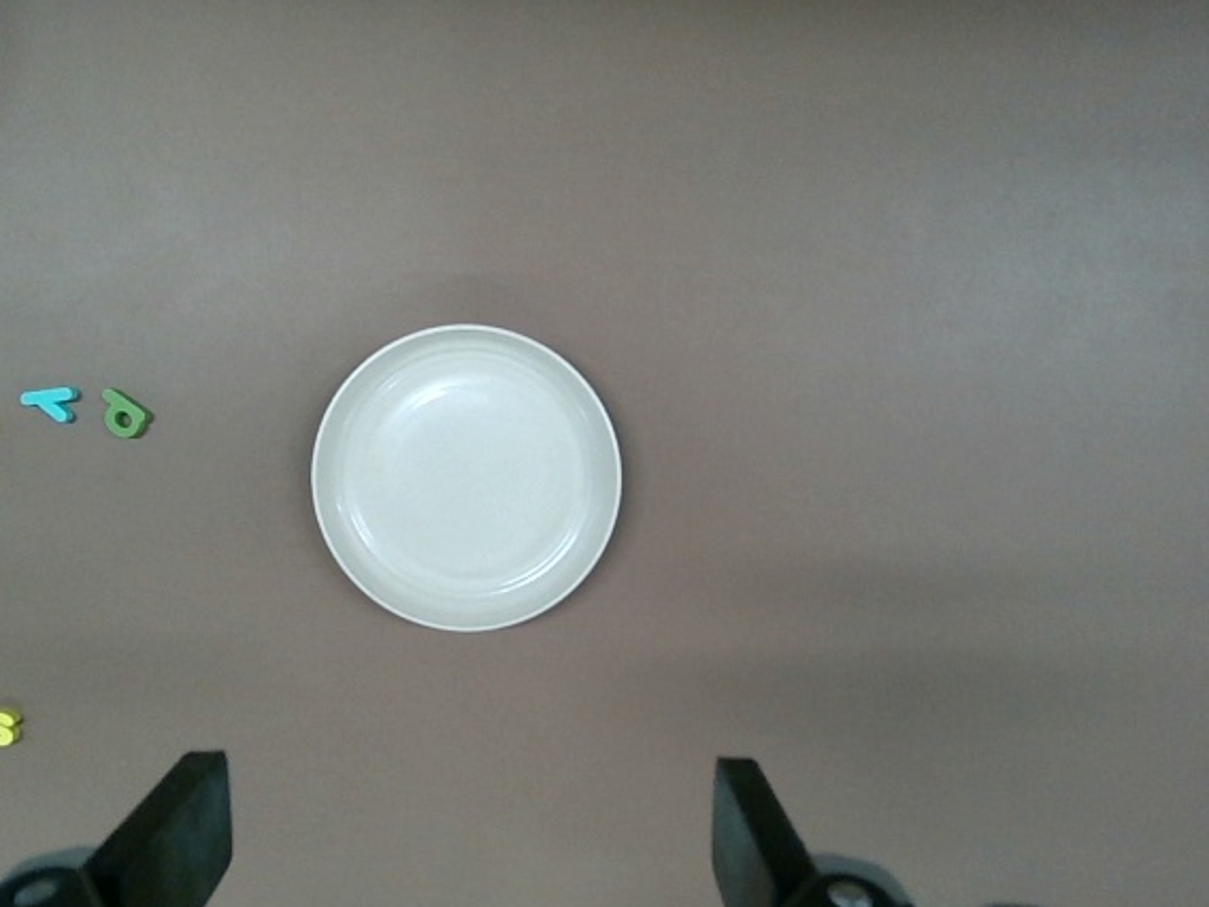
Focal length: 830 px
Query: Looking at the picture, what's the actual width of the beige plate? In m, please. Leave out the unit.
Result: 0.201
